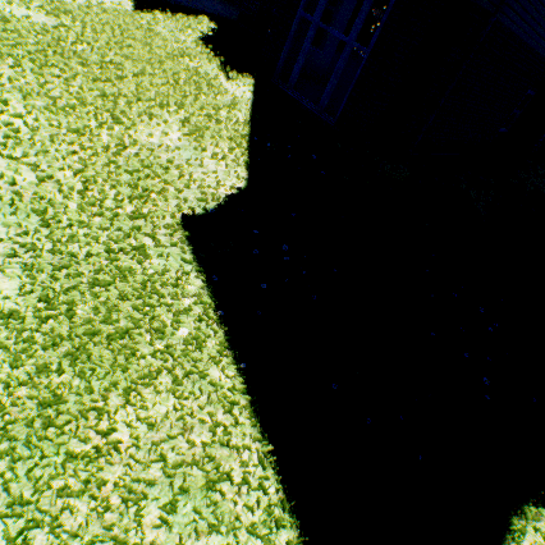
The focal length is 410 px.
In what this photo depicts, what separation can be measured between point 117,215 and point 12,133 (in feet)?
7.60

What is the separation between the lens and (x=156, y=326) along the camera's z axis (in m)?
4.62

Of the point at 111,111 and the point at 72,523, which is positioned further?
the point at 111,111

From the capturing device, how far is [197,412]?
13.2 feet

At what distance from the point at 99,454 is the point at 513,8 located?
12.1 metres

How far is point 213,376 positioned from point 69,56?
26.6ft

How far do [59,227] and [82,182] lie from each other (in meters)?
1.15

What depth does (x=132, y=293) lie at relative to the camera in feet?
15.8

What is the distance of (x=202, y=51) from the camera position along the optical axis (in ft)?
39.8

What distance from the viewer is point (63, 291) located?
451 cm

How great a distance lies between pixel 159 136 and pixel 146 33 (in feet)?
19.5

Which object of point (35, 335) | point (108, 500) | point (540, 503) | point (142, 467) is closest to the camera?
point (108, 500)

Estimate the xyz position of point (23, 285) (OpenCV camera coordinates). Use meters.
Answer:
(-2.63, 0.13, 4.41)

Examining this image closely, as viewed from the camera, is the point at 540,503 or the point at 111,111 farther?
the point at 111,111

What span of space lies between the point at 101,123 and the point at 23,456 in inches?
236

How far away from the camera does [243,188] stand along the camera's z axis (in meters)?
7.19

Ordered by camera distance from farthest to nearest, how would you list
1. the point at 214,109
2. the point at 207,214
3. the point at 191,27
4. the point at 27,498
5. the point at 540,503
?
the point at 191,27, the point at 214,109, the point at 207,214, the point at 540,503, the point at 27,498

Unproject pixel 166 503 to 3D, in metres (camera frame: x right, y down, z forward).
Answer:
(-0.85, 1.87, 3.40)

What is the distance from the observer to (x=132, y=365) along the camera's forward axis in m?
4.09

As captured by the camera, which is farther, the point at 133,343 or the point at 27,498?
the point at 133,343

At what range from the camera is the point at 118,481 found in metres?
3.41

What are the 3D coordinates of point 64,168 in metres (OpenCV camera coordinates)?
(-3.10, -1.56, 6.16)

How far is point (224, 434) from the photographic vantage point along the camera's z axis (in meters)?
3.95
